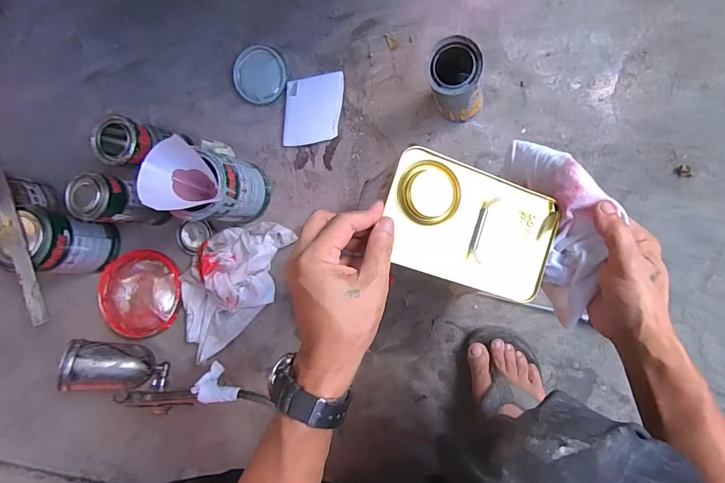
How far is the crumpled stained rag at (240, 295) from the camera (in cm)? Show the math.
Endpoints: (186, 340), (295, 234)
Real size ~ 25.6 cm
Size in pixels = sqrt((295 - 186)**2 + (340 - 234)**2) = 152 px
Focal length ~ 400 px
Distance from the camera = focal length * real size / size in pixels = 400 * 25.6 / 152 = 67.4 cm
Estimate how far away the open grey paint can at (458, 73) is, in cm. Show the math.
Endpoints: (456, 34), (456, 122)
Real size ~ 12.2 cm
Size in pixels = 122 - 34 = 88 px
Distance from the camera = focal length * real size / size in pixels = 400 * 12.2 / 88 = 55.5 cm
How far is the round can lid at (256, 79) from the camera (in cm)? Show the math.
Endpoints: (260, 44), (260, 106)
Real size ~ 10.3 cm
Size in pixels = 106 - 44 = 62 px
Distance from the camera = focal length * real size / size in pixels = 400 * 10.3 / 62 = 66.5 cm
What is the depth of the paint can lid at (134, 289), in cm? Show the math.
Endpoints: (139, 249), (139, 339)
Real size ~ 15.9 cm
Size in pixels = 339 - 249 = 90 px
Distance from the camera = focal length * real size / size in pixels = 400 * 15.9 / 90 = 70.7 cm
